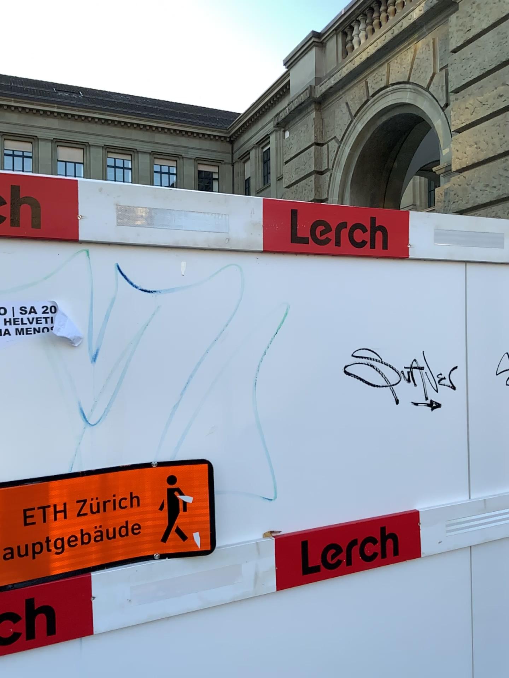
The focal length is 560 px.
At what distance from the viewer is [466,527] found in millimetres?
1875

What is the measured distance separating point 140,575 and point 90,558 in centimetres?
13

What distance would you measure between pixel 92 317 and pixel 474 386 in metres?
1.28

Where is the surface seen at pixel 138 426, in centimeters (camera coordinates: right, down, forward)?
(-30, 24, 145)

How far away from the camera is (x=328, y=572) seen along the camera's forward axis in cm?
165

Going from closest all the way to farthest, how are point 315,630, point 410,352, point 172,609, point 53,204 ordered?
point 53,204 < point 172,609 < point 315,630 < point 410,352

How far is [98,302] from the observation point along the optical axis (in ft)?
4.65

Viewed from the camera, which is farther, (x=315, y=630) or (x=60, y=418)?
(x=315, y=630)

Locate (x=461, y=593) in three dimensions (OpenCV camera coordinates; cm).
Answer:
(69, 87, 188)

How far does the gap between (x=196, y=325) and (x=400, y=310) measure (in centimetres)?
69

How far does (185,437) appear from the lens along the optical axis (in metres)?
1.48

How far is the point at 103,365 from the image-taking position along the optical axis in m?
1.42

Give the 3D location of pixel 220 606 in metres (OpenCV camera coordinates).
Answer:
(-0.09, 0.74, 1.52)

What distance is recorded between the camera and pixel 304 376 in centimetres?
166

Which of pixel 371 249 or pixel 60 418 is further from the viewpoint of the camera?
pixel 371 249

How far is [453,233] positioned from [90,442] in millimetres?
1309

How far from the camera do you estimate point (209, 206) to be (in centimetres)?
151

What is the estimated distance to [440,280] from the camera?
187 centimetres

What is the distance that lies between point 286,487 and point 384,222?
2.79 ft

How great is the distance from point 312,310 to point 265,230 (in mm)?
275

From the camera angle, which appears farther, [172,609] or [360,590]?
[360,590]

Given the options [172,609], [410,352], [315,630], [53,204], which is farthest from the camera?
[410,352]

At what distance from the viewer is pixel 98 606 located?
137 centimetres
